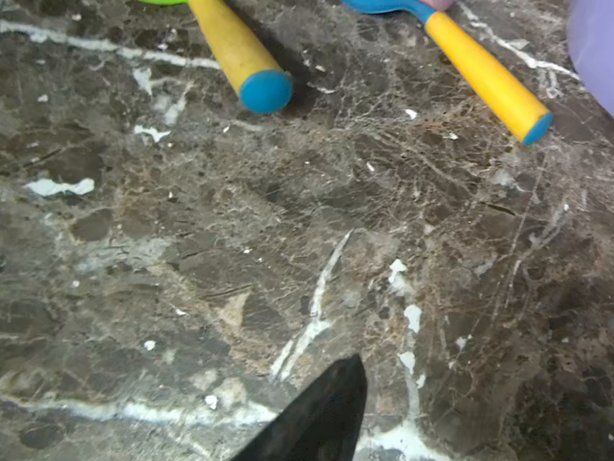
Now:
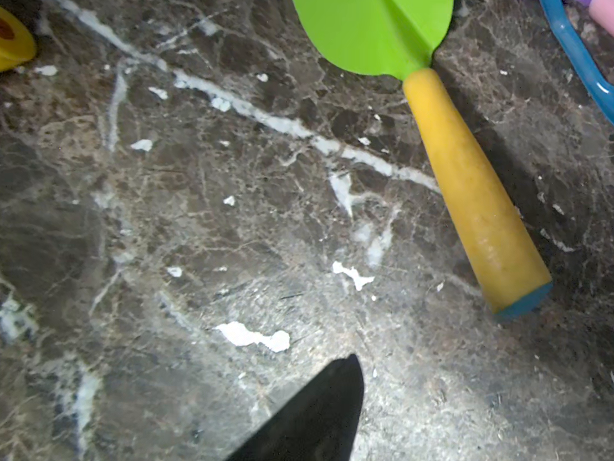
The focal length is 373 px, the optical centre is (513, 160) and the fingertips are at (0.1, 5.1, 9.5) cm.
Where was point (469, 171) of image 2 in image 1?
[223, 24]
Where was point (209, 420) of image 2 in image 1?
[14, 254]
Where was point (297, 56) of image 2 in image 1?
[107, 1]
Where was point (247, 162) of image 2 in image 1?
[60, 72]
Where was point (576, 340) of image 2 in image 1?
[339, 147]
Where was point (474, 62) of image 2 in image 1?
out of view
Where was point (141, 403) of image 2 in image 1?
out of view
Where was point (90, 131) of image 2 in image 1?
out of view
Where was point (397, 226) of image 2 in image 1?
[190, 95]
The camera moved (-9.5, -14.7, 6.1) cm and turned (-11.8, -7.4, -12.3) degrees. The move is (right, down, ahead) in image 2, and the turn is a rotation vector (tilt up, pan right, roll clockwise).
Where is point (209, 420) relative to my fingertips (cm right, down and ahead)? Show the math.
Match in image 1: (14, 254)
Lens distortion: small
With the camera's turn undone = (14, 254) rotated by (11.8, 7.4, 12.3) degrees = (130, 81)
Parallax in y = 81 - 420 = -339 px
Pixels from centre = 81 - 160 = -79 px
Depth = (focal length × move down - pixels from centre × move ahead) / parallax = (373 × (-14.7) - (-79) × 6.1) / (-339) = (-5483.1 - (-481.9)) / (-339) = -5001.2 / (-339) = 14.8 cm
Right of the camera ≈ -12.1 cm
Down from the camera ≈ 9.7 cm
Offset = (right, down, depth) - fingertips = (-12.1, 9.7, 14.8) - (0.1, 5.1, 9.5) = (-12.2, 4.6, 5.3) cm
Would closing now pinch that exact spot? no
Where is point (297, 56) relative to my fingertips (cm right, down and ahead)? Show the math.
Match in image 1: (107, 1)
Lens distortion: small
With the camera's turn undone = (107, 1) rotated by (11.8, 7.4, 12.3) degrees = (204, -156)
Parallax in y = -156 - 56 = -212 px
Pixels from centre = -156 - 160 = -316 px
Depth = (focal length × move down - pixels from centre × move ahead) / parallax = (373 × (-14.7) - (-316) × 6.1) / (-212) = (-5483.1 - (-1927.6)) / (-212) = -3555.5 / (-212) = 16.8 cm
Right of the camera ≈ -9.8 cm
Down from the camera ≈ -4.3 cm
Offset = (right, down, depth) - fingertips = (-9.8, -4.3, 16.8) - (0.1, 5.1, 9.5) = (-9.9, -9.4, 7.3) cm
Would closing now pinch that exact spot? no
